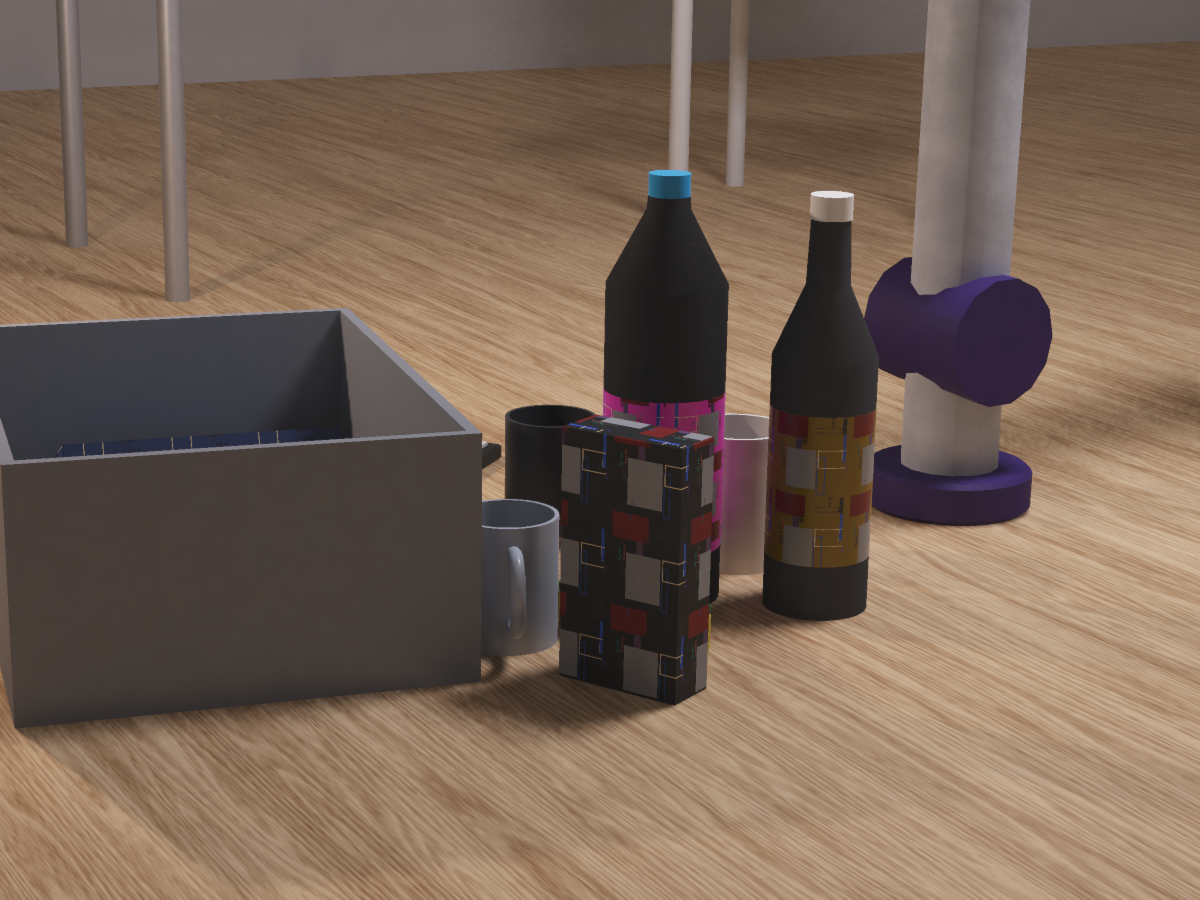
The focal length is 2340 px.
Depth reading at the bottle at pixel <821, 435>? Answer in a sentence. The depth of the bottle at pixel <821, 435> is 1.64 meters.
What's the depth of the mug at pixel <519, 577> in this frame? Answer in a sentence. In this image, the depth of the mug at pixel <519, 577> is roughly 1.54 meters.
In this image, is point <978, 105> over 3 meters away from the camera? nope
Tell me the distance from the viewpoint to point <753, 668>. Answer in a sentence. Point <753, 668> has a depth from the camera of 1.58 meters.
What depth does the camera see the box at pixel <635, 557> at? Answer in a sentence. The box at pixel <635, 557> appears at a camera distance of 1.50 meters.
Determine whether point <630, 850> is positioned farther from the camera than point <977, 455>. nope
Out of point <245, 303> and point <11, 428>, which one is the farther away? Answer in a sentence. When point <245, 303> and point <11, 428> are compared by camera distance, the farther is point <245, 303>.
